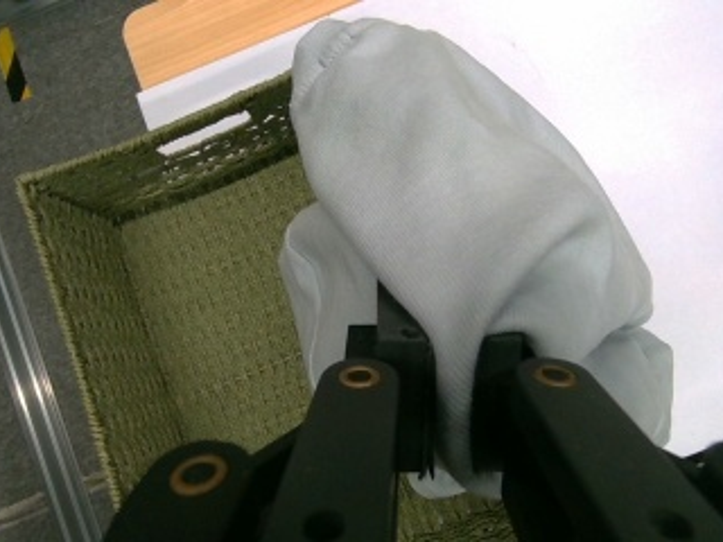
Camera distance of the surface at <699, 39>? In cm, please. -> ~43.9 cm
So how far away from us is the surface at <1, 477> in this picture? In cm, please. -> ~115.1 cm
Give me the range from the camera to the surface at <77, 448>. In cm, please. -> ~113.7 cm
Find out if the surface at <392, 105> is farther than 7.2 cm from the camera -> yep
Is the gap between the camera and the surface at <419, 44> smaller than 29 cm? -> yep
